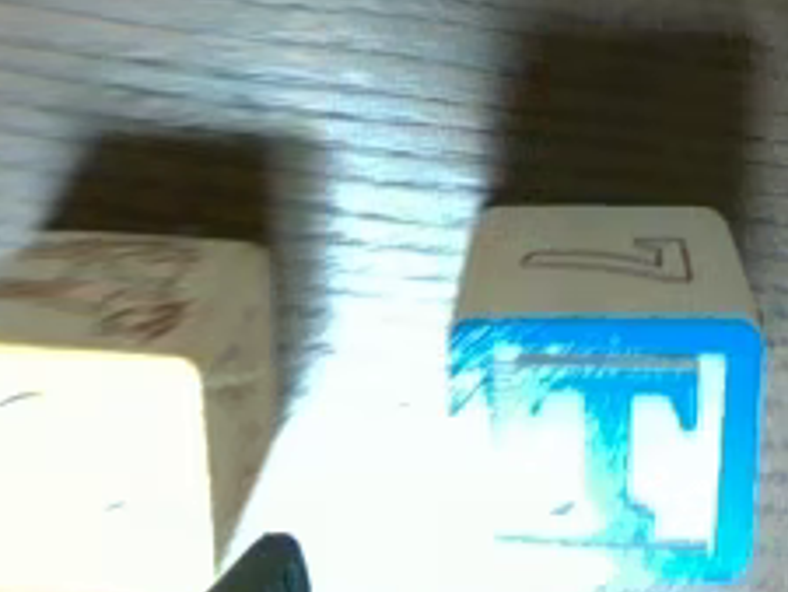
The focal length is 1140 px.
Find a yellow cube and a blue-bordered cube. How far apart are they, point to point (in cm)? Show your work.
Yellow cube: at (85, 383), depth ≈ 11.2 cm
Blue-bordered cube: at (607, 352), depth ≈ 10.6 cm
Gap in the image plane ≈ 5.1 cm
Depth gap = 11.2 − 10.6 = 0.6 cm
Total distance = √(gap in the image plane² + depth gap²) = √(5.1² + 0.6²) = 5.1 cm
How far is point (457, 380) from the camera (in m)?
0.11
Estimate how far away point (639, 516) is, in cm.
11.1
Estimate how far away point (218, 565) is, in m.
0.12
